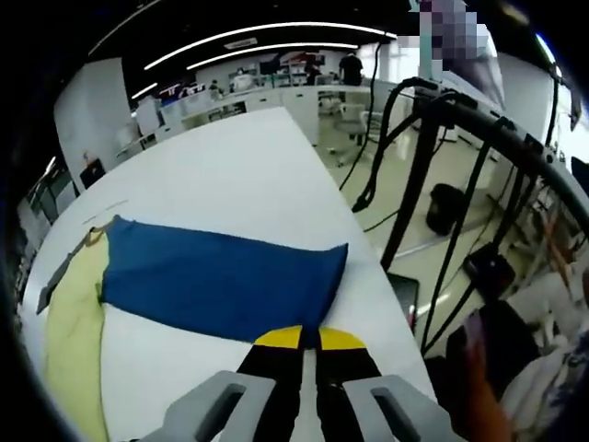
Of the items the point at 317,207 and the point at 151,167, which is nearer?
the point at 317,207

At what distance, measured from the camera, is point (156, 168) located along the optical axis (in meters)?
0.447

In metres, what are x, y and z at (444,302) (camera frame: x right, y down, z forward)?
(0.826, 0.388, 0.895)

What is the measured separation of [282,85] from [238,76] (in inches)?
50.41

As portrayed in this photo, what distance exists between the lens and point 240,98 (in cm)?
176.3

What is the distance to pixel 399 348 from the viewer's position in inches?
4.74

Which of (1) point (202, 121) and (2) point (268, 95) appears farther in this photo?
(1) point (202, 121)

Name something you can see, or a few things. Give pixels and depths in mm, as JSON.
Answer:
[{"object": "blue sleeve", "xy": [217, 276], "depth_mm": 173}]

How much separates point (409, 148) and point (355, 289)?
2.905 metres

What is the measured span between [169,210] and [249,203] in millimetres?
156

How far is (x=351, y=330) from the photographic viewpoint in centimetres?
13.7

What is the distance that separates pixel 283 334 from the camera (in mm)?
95

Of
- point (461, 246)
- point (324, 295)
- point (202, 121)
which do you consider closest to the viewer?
point (324, 295)

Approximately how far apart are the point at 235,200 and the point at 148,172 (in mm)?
446

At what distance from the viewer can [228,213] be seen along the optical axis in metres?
0.248

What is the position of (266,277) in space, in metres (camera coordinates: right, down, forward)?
(-0.034, 0.036, 0.167)

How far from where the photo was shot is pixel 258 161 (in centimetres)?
35.1

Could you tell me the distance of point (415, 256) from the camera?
113.3cm
